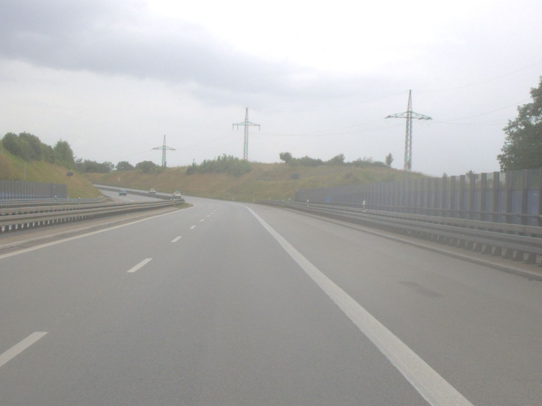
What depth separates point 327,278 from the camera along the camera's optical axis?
2475cm

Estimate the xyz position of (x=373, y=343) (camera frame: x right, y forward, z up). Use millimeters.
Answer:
(1056, 13955, -1441)

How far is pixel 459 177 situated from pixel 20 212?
1601 centimetres

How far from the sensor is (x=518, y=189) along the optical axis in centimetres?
3773

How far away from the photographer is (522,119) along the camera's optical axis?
160ft

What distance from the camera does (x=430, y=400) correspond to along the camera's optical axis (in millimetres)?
10117

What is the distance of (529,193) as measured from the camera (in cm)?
3708

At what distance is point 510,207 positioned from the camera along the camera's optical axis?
130 feet

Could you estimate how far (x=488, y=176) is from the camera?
43.6 m

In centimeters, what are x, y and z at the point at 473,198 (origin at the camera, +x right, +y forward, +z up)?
(681, 4549, 15)

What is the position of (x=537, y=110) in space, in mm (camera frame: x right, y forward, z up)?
(9596, 48760, 3327)

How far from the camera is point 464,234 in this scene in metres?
38.2

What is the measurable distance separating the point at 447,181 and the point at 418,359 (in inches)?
1550

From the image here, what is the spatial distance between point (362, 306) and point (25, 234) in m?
25.3

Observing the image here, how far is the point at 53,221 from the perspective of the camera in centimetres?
5273
